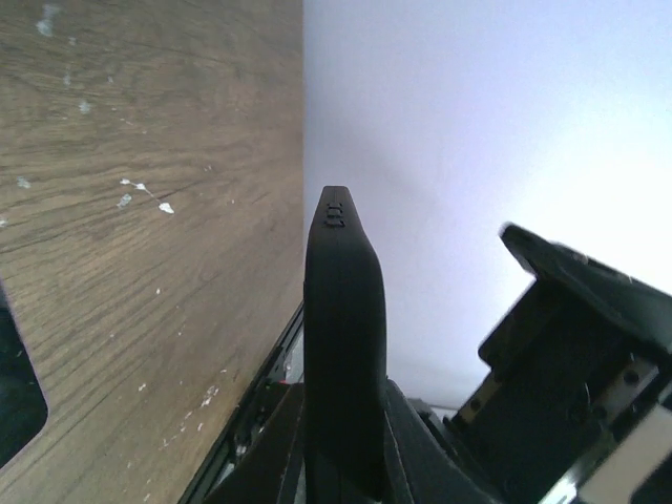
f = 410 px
Prompt: Which is closest to the camera between the surface at (161, 484) and the surface at (635, 177)?
Response: The nearer one is the surface at (161, 484).

Prompt: Given the surface at (503, 469) and the surface at (371, 265), return the one farther from the camera.
Response: I'd go with the surface at (503, 469).

Prompt: Which sits further from the lens, the surface at (197, 291) or the surface at (309, 119)?
Response: The surface at (309, 119) is the farther one.

Prompt: Range to the surface at (557, 162) (cm)?
Response: The surface at (557, 162) sits about 69.7 cm away.

Prompt: Please give distance of the surface at (371, 265) from the surface at (635, 177). (in cm)
Response: Somewhere around 78.1 cm.

Prompt: Using depth, how far is the surface at (161, 484) from the surface at (503, 469) (cm)?
Response: Around 32.6 cm, point to point.

